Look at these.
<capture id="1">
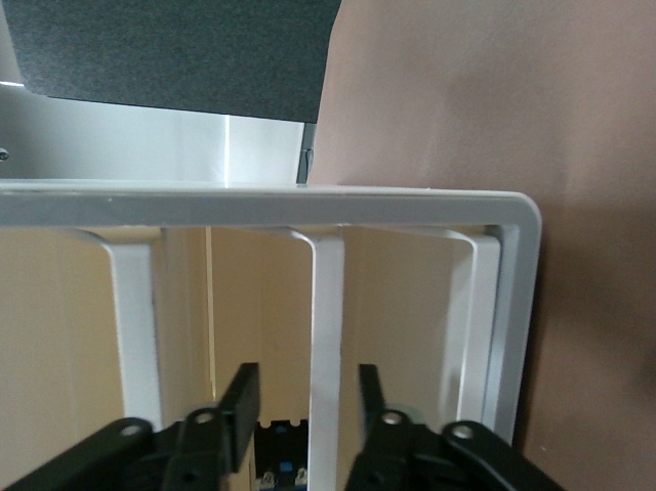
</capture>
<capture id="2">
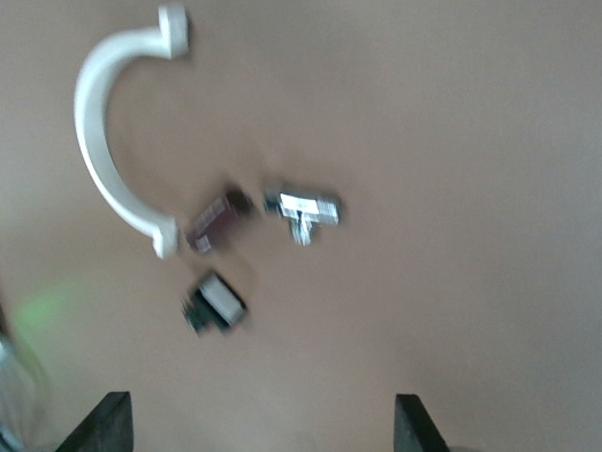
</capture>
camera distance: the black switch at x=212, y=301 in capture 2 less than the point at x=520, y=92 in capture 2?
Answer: No
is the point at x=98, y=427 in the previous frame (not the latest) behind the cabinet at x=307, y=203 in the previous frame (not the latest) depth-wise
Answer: Yes
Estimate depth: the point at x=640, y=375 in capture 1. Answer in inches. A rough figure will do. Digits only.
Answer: 5
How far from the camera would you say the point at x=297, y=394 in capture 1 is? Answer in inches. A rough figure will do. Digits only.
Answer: 8
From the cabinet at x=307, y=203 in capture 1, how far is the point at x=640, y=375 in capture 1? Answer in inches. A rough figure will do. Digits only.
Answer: 5
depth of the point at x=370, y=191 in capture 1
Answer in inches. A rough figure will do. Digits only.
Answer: 6
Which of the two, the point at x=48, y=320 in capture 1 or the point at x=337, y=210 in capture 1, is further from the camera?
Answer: point at x=48, y=320 in capture 1
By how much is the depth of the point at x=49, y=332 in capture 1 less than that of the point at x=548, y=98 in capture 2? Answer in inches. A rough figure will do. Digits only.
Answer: 3
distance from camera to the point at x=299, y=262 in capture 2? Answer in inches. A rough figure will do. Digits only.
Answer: 15
